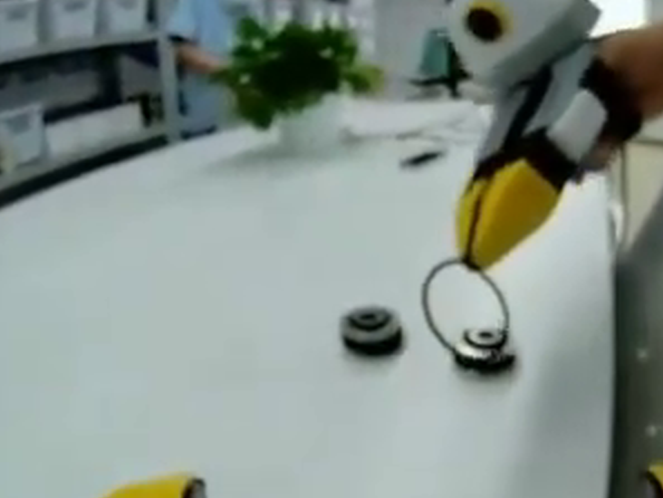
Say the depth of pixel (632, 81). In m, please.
Roughly 0.234 meters.
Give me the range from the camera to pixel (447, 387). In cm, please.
Roughly 27.5 centimeters.
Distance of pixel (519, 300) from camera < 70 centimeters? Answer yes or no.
Yes.
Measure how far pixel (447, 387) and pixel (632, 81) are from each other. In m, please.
Roughly 0.224 meters.
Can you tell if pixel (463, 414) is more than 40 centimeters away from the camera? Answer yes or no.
No.
